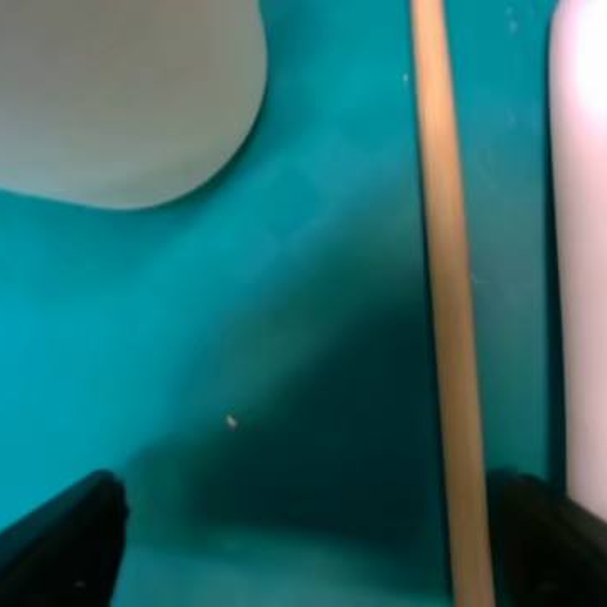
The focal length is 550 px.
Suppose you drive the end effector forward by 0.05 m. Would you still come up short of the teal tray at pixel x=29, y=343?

Nope.

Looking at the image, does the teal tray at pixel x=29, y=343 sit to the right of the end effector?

Nope.

